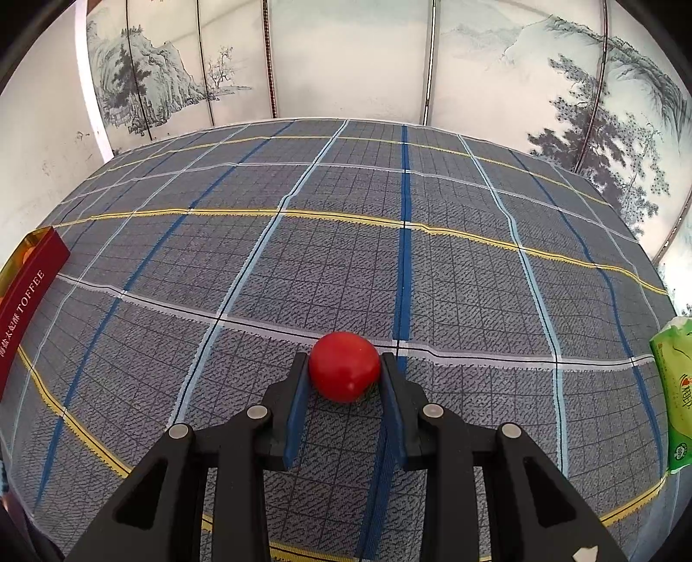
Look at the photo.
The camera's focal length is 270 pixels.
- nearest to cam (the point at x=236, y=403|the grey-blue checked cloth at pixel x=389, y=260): the point at x=236, y=403
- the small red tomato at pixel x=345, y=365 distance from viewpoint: 10.4 cm
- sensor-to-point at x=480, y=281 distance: 16.4 cm
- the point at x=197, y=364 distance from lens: 12.7 cm
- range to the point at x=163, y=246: 19.3 cm
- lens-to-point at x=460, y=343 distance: 13.5 cm
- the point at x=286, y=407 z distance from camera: 8.1 cm
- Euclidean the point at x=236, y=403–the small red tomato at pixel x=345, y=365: 5.9 cm
